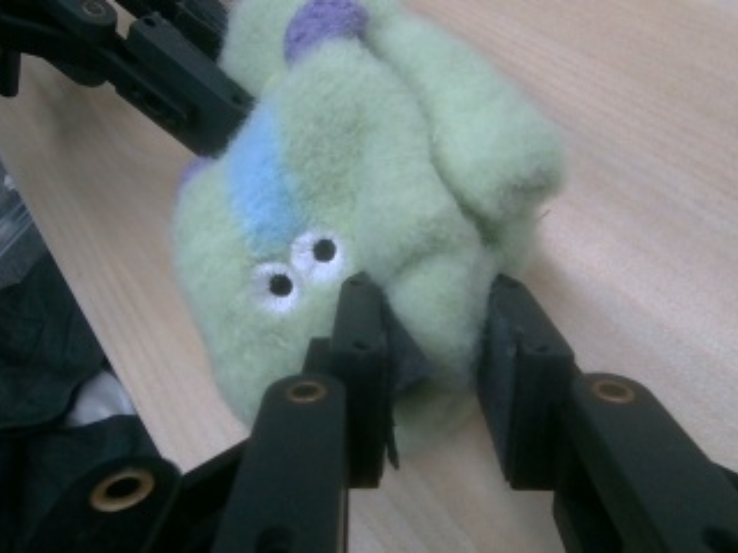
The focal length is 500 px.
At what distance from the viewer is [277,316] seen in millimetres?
92

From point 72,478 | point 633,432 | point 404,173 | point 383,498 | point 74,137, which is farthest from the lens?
point 72,478

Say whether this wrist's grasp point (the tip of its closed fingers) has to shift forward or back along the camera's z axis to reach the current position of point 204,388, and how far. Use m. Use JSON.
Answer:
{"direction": "forward", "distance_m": 0.032}

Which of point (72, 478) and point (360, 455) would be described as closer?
point (360, 455)

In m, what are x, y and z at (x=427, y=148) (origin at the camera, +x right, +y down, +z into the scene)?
(0.010, -0.021, 0.082)

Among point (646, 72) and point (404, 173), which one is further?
point (646, 72)

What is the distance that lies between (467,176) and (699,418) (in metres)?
0.071

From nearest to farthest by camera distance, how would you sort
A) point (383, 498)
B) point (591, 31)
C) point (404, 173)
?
point (404, 173)
point (383, 498)
point (591, 31)

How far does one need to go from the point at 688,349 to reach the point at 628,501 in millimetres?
69

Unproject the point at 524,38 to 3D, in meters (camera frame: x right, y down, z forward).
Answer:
(0.046, -0.070, 0.146)

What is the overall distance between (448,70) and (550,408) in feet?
0.190

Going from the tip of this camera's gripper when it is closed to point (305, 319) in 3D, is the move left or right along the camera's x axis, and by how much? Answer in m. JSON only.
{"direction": "left", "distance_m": 0.023}

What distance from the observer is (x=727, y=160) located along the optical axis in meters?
0.114

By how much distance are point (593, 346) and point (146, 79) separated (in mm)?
125

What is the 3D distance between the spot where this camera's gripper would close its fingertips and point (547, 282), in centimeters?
3.2

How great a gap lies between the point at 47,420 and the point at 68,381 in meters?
0.024

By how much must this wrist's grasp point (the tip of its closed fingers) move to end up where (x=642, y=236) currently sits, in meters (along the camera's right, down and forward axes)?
(0.052, -0.016, 0.003)

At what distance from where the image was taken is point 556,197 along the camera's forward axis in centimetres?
12.6

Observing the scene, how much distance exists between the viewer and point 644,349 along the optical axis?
0.107m

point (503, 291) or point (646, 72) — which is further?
point (646, 72)

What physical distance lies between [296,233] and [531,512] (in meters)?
0.077

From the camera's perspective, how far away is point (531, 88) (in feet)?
0.456

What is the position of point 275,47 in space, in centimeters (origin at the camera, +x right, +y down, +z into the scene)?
(-2.2, -5.5, 12.1)

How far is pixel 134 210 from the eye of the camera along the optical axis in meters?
0.180

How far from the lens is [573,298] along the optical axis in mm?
116

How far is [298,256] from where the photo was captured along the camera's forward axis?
10.3cm

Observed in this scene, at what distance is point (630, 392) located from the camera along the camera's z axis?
66 mm
